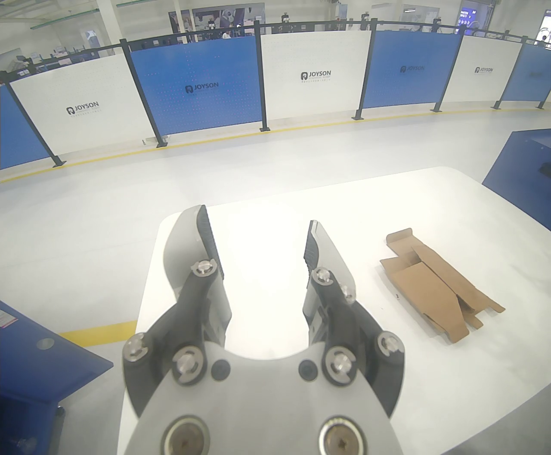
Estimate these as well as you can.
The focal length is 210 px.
Find the white table. Give the pixel, then the depth in mm.
Answer: (x=409, y=193), 609 mm
